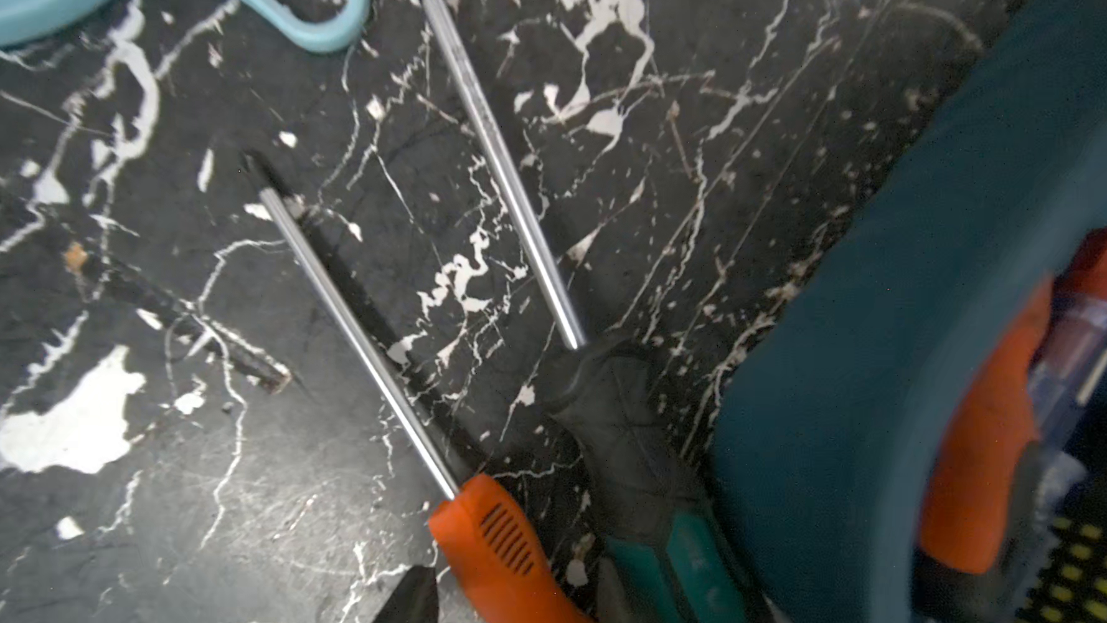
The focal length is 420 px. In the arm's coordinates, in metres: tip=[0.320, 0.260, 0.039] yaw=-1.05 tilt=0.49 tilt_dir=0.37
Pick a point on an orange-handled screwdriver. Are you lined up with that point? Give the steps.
Orange-handled screwdriver: at (484, 533)
Going straight down, the gripper lands at: (520, 581)
Error right in the image ~ -0.008 m
Error up in the image ~ 0.009 m
Image right, in the arm's axes = (cos(yaw), sin(yaw)) = (cos(-1.05), sin(-1.05)) = (0.498, -0.867)
Image up, in the arm's axes = (-sin(yaw), cos(yaw)) = (0.867, 0.498)
Move = error right * image right + error up * image up = -0.008 * (0.498, -0.867) + 0.009 * (0.867, 0.498) = (0.004, 0.011) m
New position = tip + move = (0.320, 0.260) + (0.004, 0.011) = (0.324, 0.271) m
Distance to move = sqrt(0.004**2 + 0.011**2) = 0.012 m
Lined up (within 0.02 m)? 0.012 < 0.02, so yes
